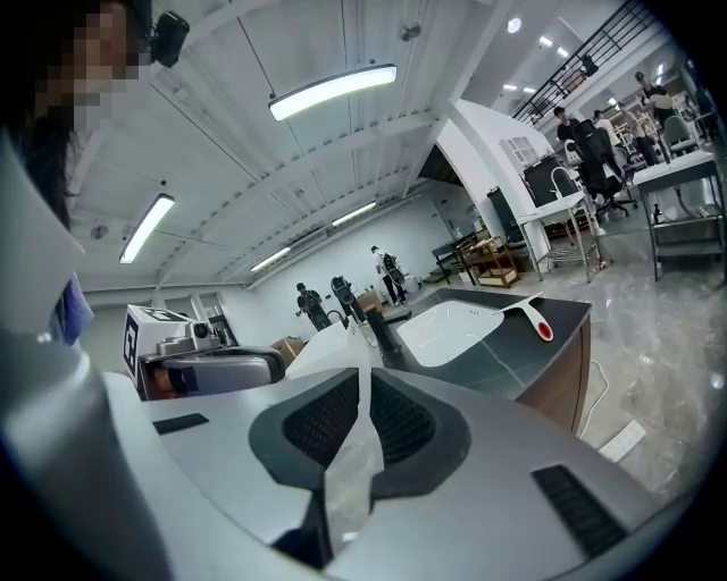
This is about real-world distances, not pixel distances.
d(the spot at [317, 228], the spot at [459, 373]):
4.77 m
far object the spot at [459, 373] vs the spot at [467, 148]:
the spot at [467, 148]
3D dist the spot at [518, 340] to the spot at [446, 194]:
5.48 m
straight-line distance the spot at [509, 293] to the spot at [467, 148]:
2.64 m
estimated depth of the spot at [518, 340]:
0.30 m
